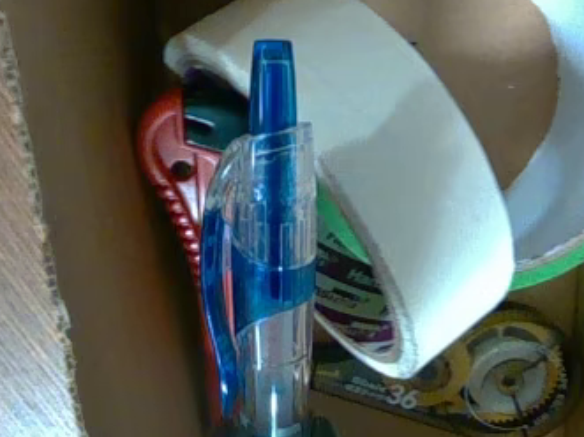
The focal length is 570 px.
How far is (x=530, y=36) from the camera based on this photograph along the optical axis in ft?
0.56

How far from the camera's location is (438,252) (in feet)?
0.32

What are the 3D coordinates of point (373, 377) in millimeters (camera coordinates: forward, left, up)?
(186, -26, -52)

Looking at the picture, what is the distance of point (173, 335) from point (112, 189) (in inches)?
2.01

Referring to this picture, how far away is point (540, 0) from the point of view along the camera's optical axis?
166 millimetres

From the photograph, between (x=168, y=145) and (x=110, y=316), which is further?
(x=168, y=145)

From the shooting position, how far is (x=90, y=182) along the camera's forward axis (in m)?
0.10

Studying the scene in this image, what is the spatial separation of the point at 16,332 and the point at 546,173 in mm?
178

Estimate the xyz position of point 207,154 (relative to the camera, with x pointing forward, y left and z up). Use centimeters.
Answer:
(13.4, 2.0, 1.5)

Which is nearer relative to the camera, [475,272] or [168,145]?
[475,272]

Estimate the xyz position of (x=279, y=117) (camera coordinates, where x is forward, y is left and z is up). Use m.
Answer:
(0.074, 0.002, 0.013)

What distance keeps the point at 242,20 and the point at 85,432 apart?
3.02 inches

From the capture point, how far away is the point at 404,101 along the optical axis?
94 mm

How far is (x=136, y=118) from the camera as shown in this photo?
13.7 cm

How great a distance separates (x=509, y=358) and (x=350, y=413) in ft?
0.19

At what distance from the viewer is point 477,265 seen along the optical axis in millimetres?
102

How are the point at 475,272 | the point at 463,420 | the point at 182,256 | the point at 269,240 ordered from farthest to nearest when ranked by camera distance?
the point at 463,420
the point at 182,256
the point at 475,272
the point at 269,240

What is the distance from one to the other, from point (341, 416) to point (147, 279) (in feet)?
0.34

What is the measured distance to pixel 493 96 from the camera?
0.581 ft

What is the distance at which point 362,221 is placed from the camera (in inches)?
3.65

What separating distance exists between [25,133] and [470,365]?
0.509ft

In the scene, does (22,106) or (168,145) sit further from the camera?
(168,145)

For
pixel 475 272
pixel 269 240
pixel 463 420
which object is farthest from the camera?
pixel 463 420
